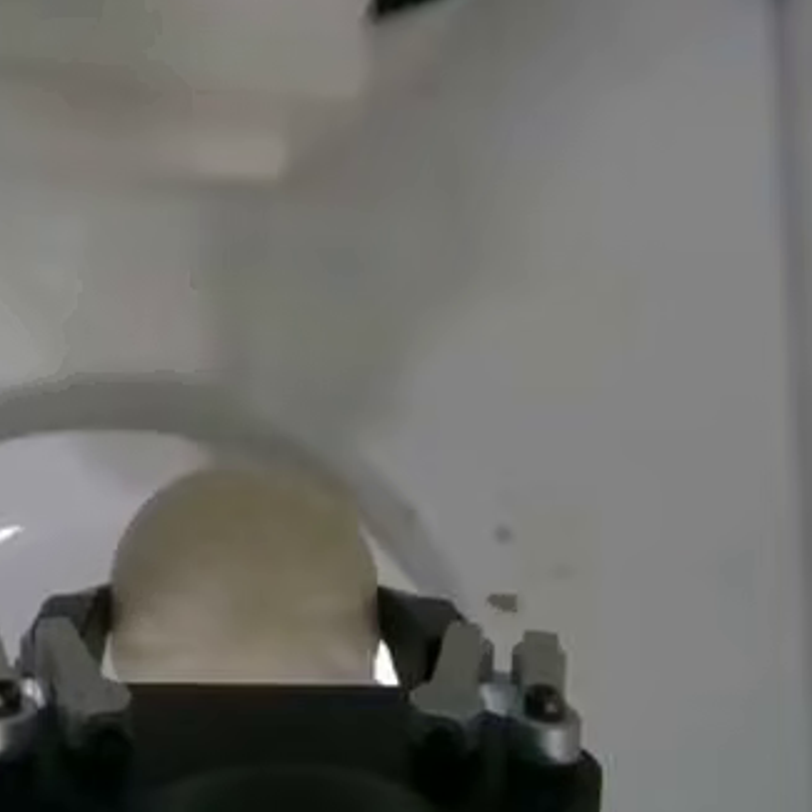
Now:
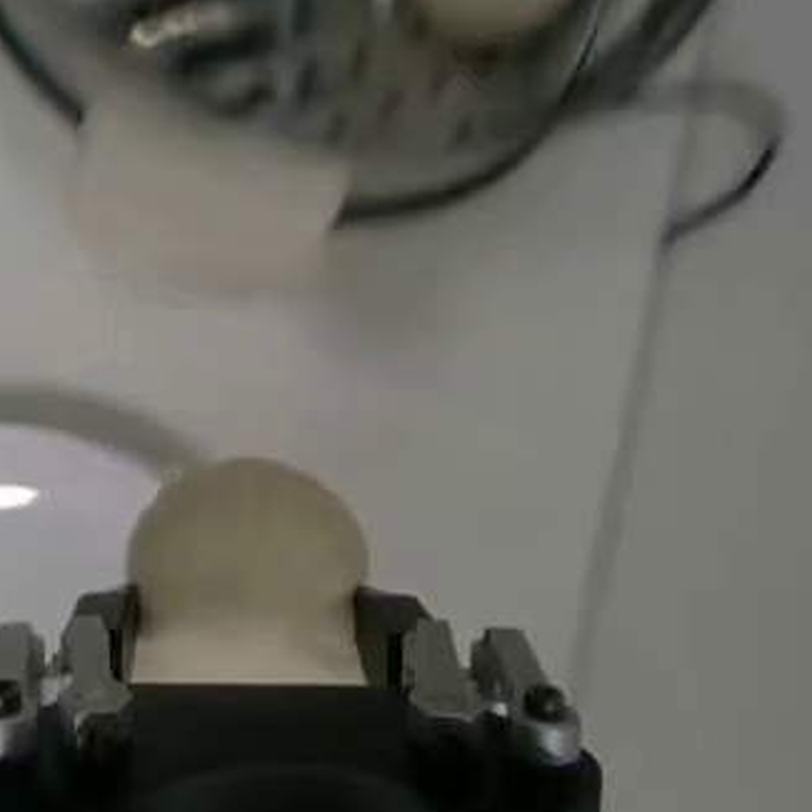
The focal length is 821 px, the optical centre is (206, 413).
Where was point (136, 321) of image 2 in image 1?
[146, 262]
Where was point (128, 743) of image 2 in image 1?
on the gripper
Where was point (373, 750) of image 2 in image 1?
on the gripper
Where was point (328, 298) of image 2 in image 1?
[377, 167]
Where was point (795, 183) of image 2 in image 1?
out of view
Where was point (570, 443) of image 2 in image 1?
[734, 263]
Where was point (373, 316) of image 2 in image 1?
[439, 173]
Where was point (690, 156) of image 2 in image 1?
out of view
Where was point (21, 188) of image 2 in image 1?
out of view
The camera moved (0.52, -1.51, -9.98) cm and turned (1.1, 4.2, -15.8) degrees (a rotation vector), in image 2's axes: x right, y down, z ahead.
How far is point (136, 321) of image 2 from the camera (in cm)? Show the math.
Same point in image 1: (146, 262)
Lens distortion: small
Without the rotation = (146, 262) rotated by (-1.1, -4.2, 15.8) degrees = (128, 258)
Parallax in y = 258 − 321 = -63 px
Pixels from centre = 258 − 413 = -155 px
Depth = (focal length × move down − pixels from centre × move ahead) / parallax = (821 × (-1.51) − (-155) × (-9.98)) / (-63) = (-1239.71 − 1546.9) / (-63) = -2786.61 / (-63) = 44.2 cm
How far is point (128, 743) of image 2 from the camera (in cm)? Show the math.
Same point in image 1: it moves with the camera, so can't triangulate
Estimated depth ≈ 14.4 cm
